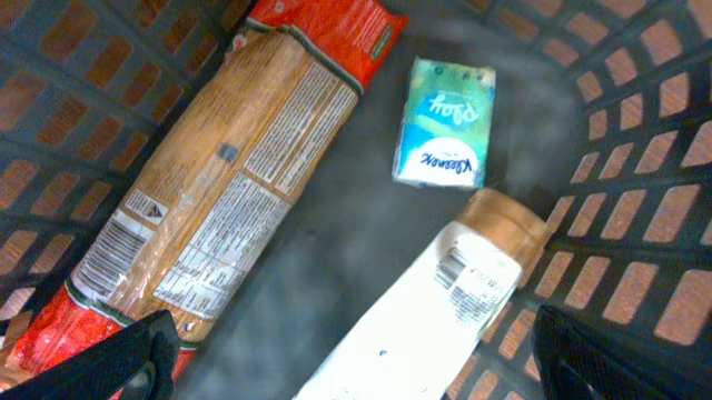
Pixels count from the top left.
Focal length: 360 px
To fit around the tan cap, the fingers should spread 1.0 inches.
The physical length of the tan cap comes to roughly 1.8 inches.
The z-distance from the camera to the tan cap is 7.8 inches.
